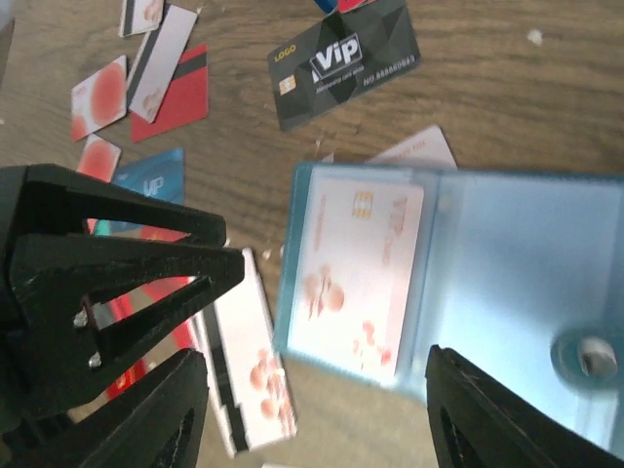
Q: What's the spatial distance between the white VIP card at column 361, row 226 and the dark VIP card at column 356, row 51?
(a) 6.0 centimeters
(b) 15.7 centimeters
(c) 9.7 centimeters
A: (c)
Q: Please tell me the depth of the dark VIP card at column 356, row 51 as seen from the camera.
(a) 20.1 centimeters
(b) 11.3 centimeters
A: (a)
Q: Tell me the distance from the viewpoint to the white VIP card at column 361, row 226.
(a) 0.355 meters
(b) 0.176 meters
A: (b)
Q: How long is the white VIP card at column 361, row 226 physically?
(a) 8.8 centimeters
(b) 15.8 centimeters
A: (a)
